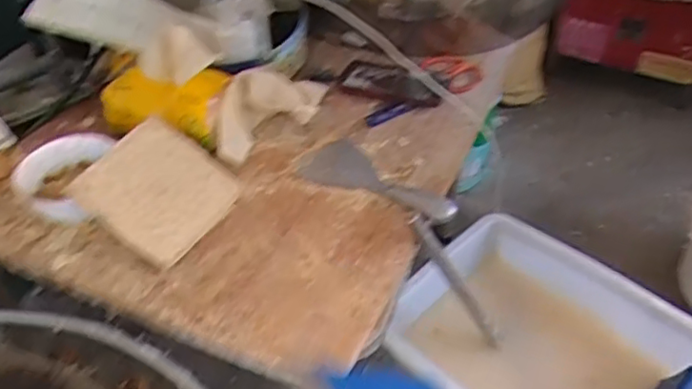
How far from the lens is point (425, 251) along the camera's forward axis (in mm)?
720

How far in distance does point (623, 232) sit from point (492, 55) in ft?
2.33

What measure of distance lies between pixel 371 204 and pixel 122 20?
1.533 feet

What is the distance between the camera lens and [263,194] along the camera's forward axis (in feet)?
2.53

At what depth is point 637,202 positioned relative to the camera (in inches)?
57.41

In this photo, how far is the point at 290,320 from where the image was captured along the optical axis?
624 millimetres

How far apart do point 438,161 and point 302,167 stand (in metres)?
0.17

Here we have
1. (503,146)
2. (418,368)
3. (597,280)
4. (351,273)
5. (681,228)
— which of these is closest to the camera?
(351,273)

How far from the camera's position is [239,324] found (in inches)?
24.59

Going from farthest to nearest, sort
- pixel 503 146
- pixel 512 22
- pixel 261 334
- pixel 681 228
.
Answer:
pixel 503 146 → pixel 681 228 → pixel 512 22 → pixel 261 334

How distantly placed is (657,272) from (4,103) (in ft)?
4.34

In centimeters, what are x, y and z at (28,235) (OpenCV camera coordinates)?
(-36.1, 4.6, 71.9)

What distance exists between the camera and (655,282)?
1.42m

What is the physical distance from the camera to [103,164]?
2.438ft

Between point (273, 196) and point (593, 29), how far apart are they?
1.20 metres

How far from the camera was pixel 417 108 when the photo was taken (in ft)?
2.86

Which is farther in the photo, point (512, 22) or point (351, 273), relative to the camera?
point (512, 22)

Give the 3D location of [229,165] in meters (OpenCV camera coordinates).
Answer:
(-0.149, -0.037, 0.811)

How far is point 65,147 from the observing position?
2.494 feet

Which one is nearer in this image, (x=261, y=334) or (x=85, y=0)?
(x=261, y=334)

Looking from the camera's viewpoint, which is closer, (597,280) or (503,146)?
(597,280)

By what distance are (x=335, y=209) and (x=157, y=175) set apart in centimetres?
21.4

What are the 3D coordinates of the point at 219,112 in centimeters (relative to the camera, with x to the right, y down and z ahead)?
(-16.4, -10.7, 82.3)
